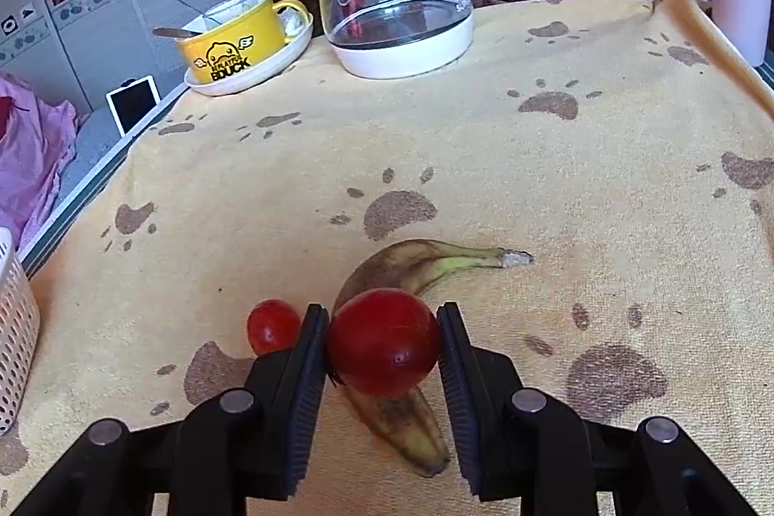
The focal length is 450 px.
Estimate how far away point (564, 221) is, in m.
0.228
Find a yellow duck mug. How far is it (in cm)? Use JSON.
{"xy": [242, 30], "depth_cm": 46.1}
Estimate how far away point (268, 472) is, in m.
0.063
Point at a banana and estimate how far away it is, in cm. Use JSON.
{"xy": [412, 266], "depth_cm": 20.4}
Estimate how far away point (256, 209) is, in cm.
30.2
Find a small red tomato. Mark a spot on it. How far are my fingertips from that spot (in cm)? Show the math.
Where the fingertips would meet: pixel (385, 325), depth ≈ 12.9 cm
Small red tomato: pixel (384, 344), depth ≈ 10.4 cm
Ahead = object depth - fingertip depth = 10.4 - 12.9 = -2.5 cm
Right of the fingertips ≈ -0.1 cm
Down from the fingertips ≈ -0.2 cm
Straight-line distance = √(ahead² + right² + down²) = √((-2.5)² + (-0.1)² + (-0.2)²) = 2.5 cm
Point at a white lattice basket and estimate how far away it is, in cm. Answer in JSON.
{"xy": [9, 305], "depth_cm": 20.4}
